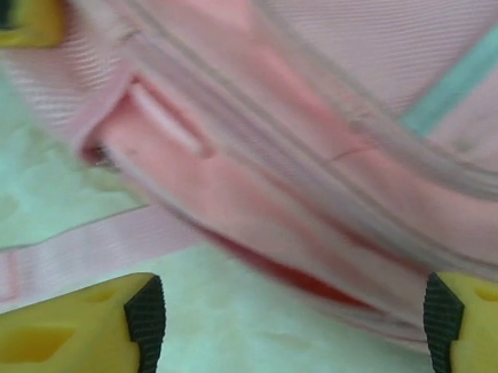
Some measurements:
Query: Which side should I shove the pink strap at pixel 26,275 from, left or right, so it slides out of the frame across the more distant side edge?
Result: left
Query: Suppose the image is cut down the middle and the two halves trade places. Would the pink strap at pixel 26,275 then sit in the left-hand half?
Result: no
Query: To put the bag at pixel 368,64 at the image centre by sliding the object itself, should it move right or left?
Result: left
